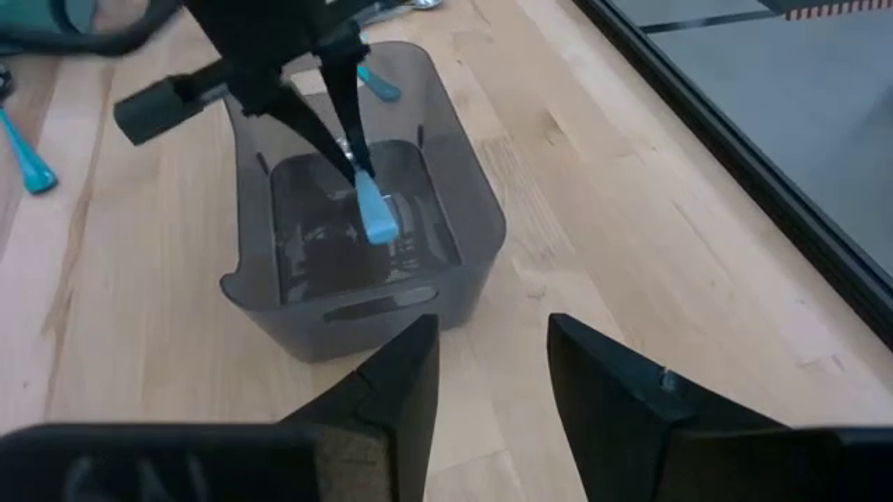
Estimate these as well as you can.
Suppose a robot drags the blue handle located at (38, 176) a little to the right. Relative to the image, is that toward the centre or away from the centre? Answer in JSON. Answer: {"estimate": "toward the centre"}
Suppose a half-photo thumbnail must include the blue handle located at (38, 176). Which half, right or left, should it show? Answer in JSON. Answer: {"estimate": "left"}
